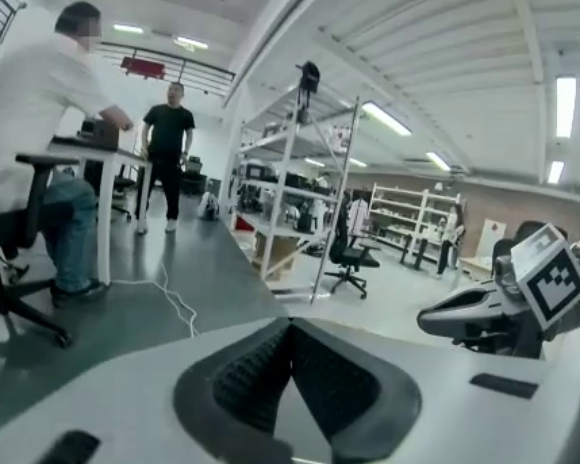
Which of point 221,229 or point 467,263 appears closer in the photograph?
point 467,263

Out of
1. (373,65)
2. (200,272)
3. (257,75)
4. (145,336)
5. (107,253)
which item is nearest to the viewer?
(145,336)

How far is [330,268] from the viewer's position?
10.622ft

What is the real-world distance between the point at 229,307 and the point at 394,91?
3.476 meters

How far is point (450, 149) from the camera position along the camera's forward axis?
3.649m

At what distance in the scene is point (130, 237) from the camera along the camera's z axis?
169.7cm

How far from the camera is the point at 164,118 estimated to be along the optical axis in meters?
1.886

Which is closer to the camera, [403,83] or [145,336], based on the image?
[145,336]

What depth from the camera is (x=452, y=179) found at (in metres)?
5.008

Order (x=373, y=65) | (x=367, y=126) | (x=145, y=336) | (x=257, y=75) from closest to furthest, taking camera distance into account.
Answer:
(x=145, y=336) → (x=373, y=65) → (x=257, y=75) → (x=367, y=126)

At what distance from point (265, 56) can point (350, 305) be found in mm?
3259

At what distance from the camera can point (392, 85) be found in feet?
8.014

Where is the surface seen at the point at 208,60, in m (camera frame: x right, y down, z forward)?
(-3.305, -6.951, 6.349)

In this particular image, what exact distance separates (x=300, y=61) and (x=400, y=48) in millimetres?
1401

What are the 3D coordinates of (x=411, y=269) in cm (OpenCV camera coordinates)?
(267.6, 86.0, 410.5)

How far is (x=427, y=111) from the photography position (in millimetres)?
2847

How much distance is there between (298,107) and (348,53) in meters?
1.598

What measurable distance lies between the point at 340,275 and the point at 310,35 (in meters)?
2.919

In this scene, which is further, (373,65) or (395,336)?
(373,65)

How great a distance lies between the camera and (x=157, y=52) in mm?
3770

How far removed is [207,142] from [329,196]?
5.731m

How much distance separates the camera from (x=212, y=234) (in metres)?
2.472

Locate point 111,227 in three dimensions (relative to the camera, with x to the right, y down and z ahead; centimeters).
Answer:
(-189.3, -1.8, 175.4)
